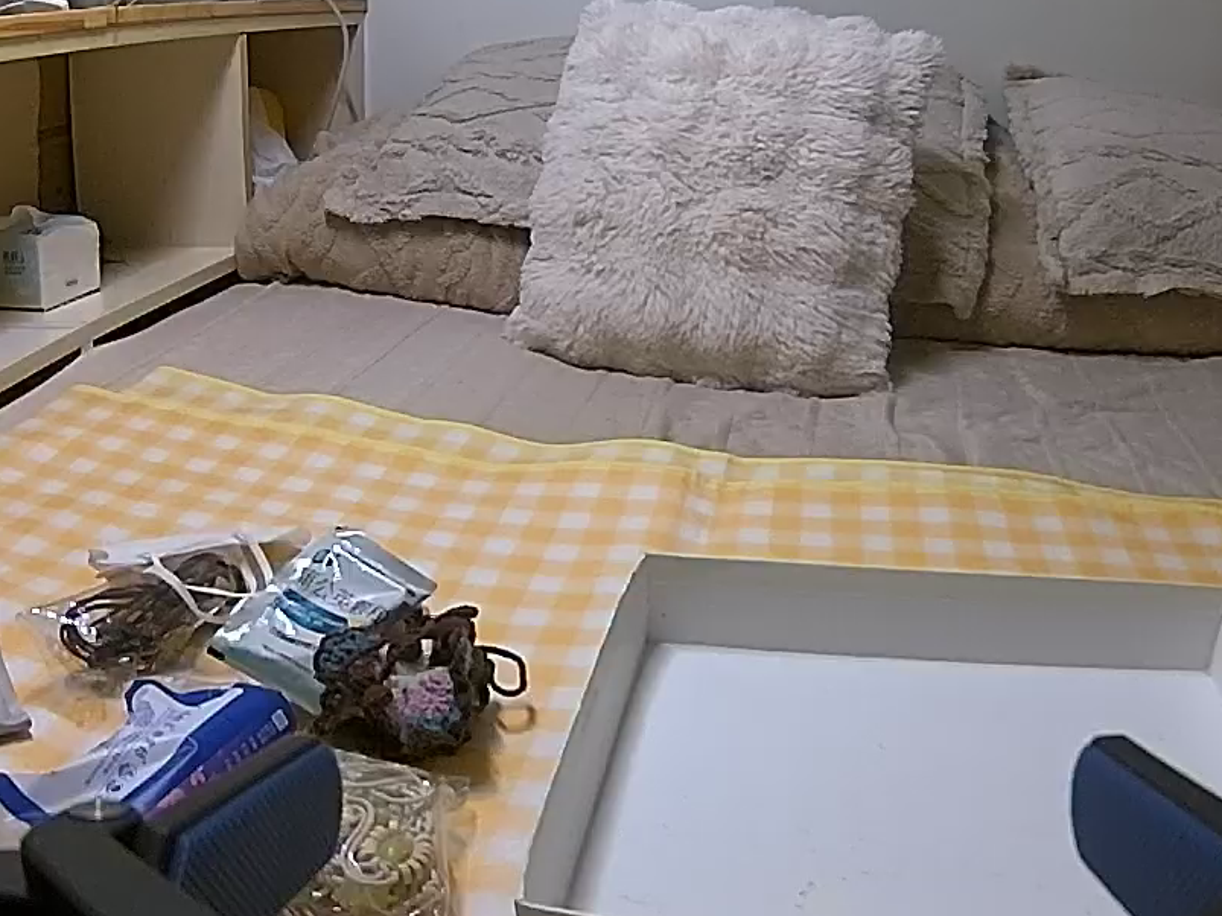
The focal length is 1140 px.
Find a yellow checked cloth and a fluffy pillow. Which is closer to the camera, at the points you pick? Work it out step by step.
Yellow checked cloth: pixel (534, 537), depth ≈ 69.8 cm
Fluffy pillow: pixel (720, 201), depth ≈ 97.3 cm
Compare the depths: 69.8 < 97.3
Closer: yellow checked cloth
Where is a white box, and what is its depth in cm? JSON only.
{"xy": [805, 819], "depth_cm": 45.3}
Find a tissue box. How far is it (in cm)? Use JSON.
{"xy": [35, 256], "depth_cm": 91.1}
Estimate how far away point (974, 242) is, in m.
1.113
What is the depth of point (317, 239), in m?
1.130
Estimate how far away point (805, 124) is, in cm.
97.3
